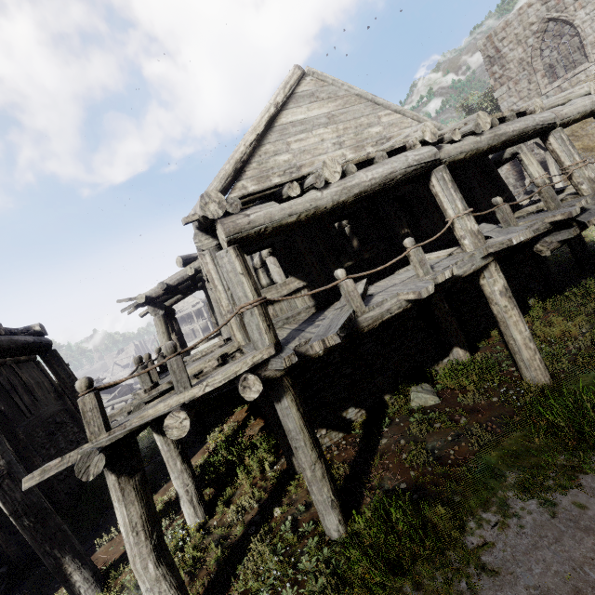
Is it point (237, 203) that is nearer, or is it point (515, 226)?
point (237, 203)

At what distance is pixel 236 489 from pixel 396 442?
3.65 m

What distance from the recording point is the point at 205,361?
6062 mm

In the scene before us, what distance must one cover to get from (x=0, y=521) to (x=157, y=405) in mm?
6725

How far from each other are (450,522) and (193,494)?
462 cm

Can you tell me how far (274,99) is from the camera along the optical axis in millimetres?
7723

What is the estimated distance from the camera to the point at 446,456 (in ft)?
16.6

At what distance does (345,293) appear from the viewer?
4.94 m

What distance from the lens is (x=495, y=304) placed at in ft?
19.1

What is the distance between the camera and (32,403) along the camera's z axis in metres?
10.8

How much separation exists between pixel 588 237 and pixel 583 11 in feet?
34.5

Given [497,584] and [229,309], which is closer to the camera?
[497,584]

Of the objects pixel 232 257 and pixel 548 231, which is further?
pixel 548 231

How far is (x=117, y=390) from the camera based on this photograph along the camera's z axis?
107 feet

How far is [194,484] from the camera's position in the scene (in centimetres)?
593

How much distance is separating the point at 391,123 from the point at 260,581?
35.2ft

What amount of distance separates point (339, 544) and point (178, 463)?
3352 mm

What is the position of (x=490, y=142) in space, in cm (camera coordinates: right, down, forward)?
(424, -340, 654)

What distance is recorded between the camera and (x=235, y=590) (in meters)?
4.16

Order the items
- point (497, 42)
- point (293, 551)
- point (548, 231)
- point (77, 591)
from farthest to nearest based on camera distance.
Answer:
point (497, 42) > point (548, 231) > point (77, 591) > point (293, 551)

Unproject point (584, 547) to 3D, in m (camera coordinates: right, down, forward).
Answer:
(2.80, 2.44, 2.91)

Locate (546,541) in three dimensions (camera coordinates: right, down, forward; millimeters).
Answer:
(2563, 2515, 3066)

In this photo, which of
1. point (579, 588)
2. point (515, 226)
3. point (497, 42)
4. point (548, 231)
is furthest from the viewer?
point (497, 42)
